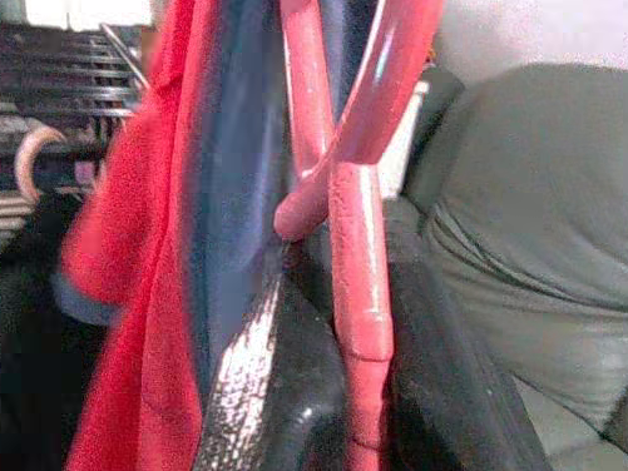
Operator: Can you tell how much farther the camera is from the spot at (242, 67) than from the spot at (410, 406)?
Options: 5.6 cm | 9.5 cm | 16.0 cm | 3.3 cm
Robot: 5.6 cm
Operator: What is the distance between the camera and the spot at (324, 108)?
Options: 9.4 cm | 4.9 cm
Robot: 9.4 cm
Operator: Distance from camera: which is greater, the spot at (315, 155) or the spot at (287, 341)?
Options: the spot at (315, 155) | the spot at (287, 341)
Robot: the spot at (315, 155)
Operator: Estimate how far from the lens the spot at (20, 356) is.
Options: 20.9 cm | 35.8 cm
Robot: 35.8 cm
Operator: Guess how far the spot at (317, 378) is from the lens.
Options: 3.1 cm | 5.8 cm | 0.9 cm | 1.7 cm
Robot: 5.8 cm
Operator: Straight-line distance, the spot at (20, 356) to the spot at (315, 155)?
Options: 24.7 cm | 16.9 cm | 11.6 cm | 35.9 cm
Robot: 35.9 cm
